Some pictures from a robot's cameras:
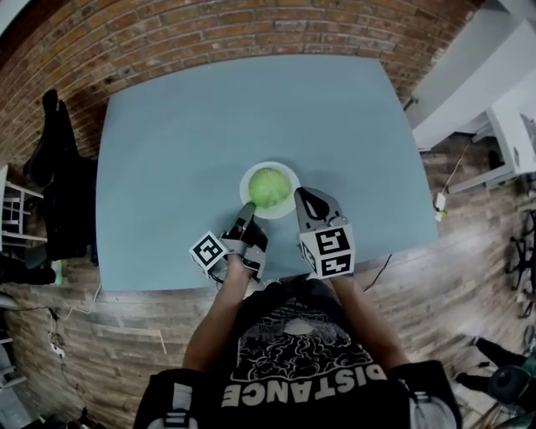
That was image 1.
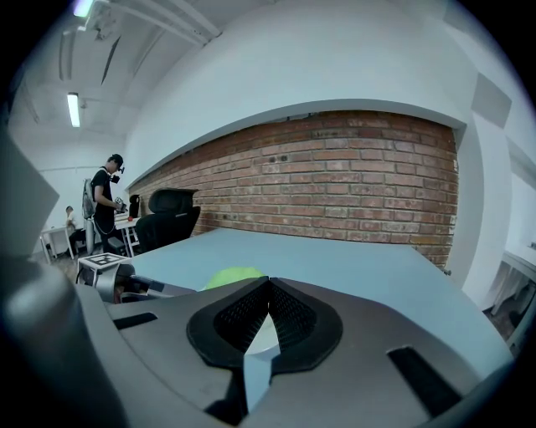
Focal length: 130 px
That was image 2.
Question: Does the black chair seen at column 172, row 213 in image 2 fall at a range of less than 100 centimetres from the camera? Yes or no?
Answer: Yes

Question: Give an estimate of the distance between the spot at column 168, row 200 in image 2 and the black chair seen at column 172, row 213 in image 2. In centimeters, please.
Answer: Approx. 8.2 centimetres

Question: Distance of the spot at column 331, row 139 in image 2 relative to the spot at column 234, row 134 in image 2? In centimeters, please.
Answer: Approx. 59.4 centimetres

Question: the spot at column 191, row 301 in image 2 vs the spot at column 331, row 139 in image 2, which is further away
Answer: The spot at column 331, row 139 in image 2

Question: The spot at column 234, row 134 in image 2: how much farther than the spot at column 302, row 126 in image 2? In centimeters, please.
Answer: Approx. 17.1 centimetres

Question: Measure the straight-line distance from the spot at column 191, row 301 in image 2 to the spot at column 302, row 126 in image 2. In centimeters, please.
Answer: Approx. 75.4 centimetres

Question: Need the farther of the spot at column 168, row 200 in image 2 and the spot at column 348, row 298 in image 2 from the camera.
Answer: The spot at column 168, row 200 in image 2

